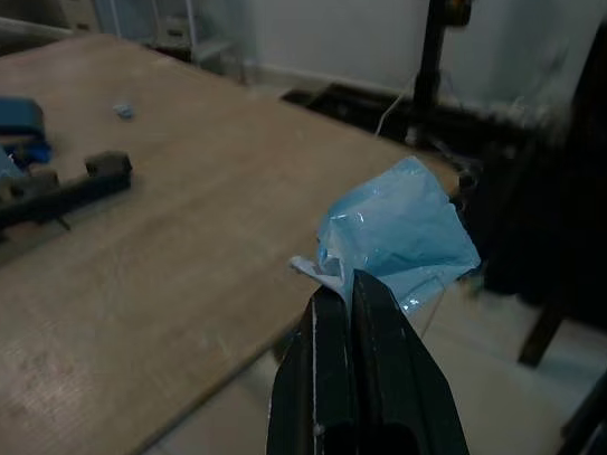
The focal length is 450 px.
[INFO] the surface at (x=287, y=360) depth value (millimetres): 79
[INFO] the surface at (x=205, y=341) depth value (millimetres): 239
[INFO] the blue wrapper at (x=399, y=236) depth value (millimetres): 121
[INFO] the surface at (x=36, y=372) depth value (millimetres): 230
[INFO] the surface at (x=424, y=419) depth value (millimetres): 67
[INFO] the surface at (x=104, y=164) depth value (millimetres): 344
